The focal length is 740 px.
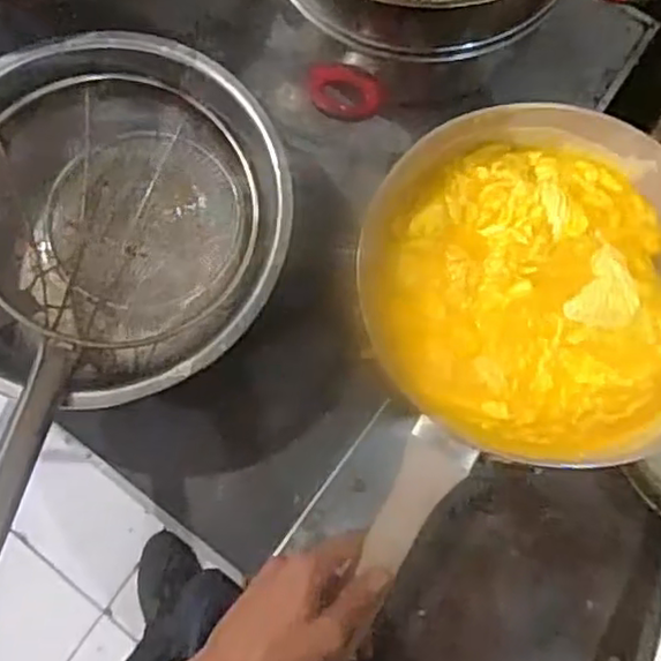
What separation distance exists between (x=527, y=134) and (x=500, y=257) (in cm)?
12.6

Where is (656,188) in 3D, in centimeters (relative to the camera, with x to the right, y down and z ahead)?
(28.1, -12.9, 66.0)

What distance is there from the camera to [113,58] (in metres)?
0.744

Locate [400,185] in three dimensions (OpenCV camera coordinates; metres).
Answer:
(0.060, -0.133, 0.655)

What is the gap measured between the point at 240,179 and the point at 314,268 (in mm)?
128

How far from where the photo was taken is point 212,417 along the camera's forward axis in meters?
0.801

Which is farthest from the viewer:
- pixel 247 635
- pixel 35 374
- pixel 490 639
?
pixel 490 639

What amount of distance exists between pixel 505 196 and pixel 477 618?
0.405 m

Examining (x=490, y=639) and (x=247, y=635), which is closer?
(x=247, y=635)

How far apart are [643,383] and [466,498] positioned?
224 millimetres

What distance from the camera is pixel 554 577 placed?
786mm

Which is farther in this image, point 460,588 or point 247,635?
point 460,588

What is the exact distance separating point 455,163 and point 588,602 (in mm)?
442

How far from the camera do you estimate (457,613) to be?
30.30 inches

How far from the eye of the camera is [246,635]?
19.13 inches

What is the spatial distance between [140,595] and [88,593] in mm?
95

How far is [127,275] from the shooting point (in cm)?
77.2

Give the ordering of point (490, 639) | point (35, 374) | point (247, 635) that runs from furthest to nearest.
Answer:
point (490, 639) → point (35, 374) → point (247, 635)

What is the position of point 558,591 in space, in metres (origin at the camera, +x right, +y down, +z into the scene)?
(0.215, 0.243, 0.785)

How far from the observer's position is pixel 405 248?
0.647m

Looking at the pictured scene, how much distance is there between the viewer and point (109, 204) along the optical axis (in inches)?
31.33

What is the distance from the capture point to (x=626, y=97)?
0.884 meters

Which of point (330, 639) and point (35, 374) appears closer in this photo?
point (330, 639)
